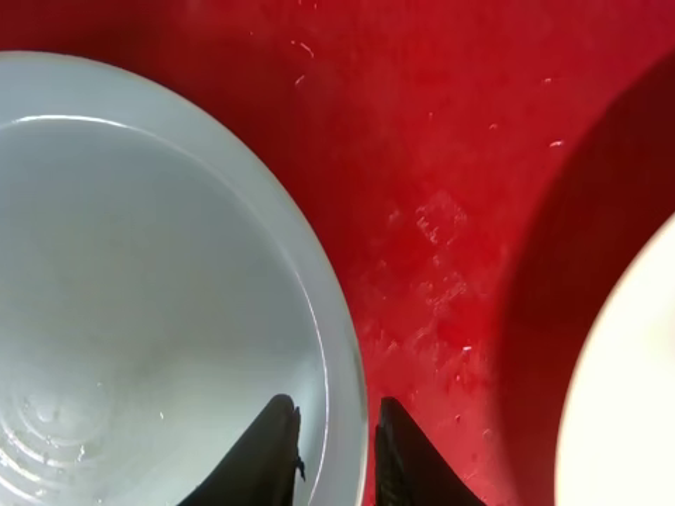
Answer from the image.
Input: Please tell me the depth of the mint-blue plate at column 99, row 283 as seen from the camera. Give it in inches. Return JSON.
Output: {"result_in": 5.2}
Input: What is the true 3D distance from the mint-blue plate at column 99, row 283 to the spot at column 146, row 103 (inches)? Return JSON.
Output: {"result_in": 2.1}
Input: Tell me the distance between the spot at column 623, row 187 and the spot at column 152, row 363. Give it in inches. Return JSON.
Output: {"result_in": 5.5}
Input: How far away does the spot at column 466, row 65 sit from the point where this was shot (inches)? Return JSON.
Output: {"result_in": 4.8}
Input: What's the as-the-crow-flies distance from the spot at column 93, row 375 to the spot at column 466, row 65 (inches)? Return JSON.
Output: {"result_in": 5.5}
